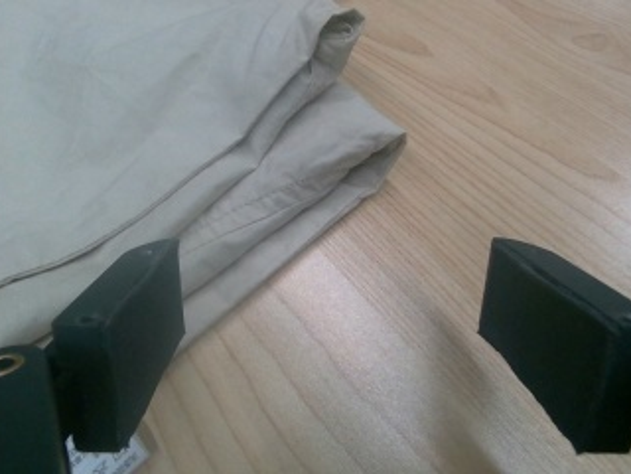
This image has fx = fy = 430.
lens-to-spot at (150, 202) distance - 117 millimetres
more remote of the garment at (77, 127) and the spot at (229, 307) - The garment at (77, 127)
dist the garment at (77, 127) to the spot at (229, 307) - 81 millimetres
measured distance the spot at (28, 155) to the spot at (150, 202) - 60 millimetres
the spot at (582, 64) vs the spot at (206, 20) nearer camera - The spot at (206, 20)
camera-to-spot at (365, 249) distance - 130 millimetres
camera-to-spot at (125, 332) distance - 65 millimetres
